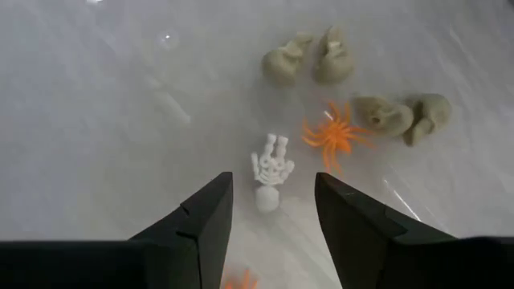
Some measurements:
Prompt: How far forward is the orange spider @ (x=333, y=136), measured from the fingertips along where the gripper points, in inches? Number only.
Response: 0.8

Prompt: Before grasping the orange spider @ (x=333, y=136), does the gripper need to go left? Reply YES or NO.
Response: NO

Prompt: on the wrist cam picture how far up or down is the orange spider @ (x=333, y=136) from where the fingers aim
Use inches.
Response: up 0.6

